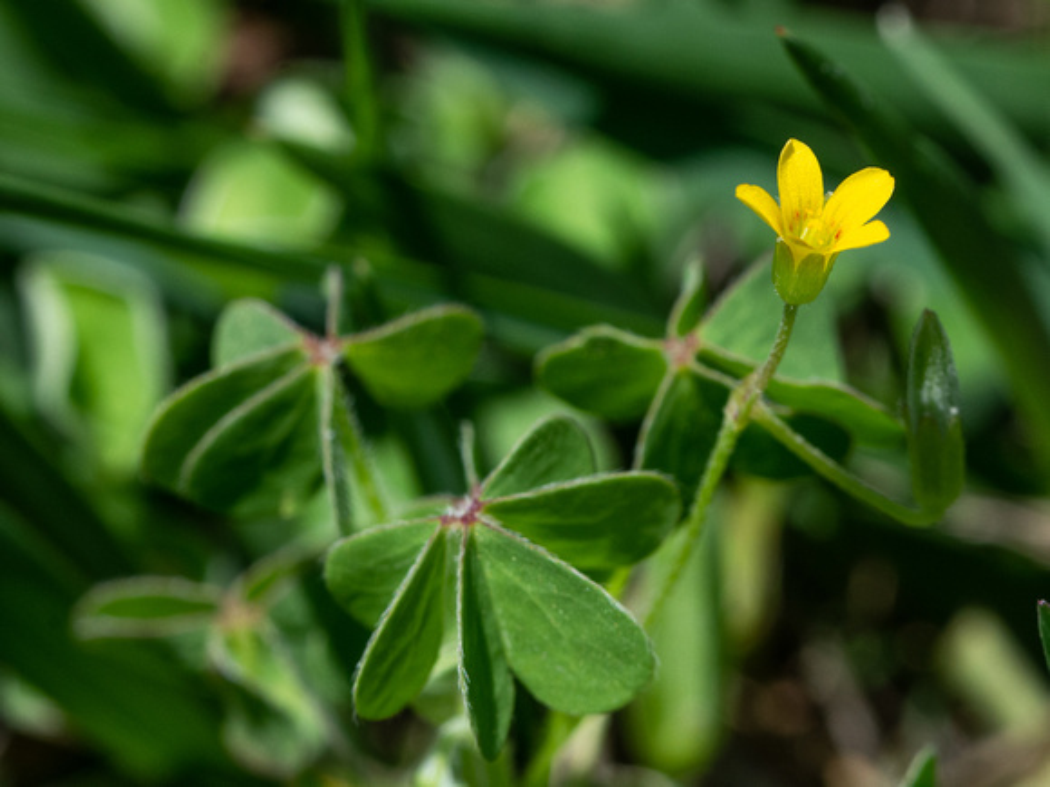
distance from camera to the flower petal at pixel (799, 183): 0.100 m.
the green stem at pixel (721, 456) grasp width: 0.001 m.
the flower petal at pixel (799, 183) ↔ the wood sorrel plant at pixel (540, 496) distance: 0.025 m.
depth at the wood sorrel plant: 0.108 m.
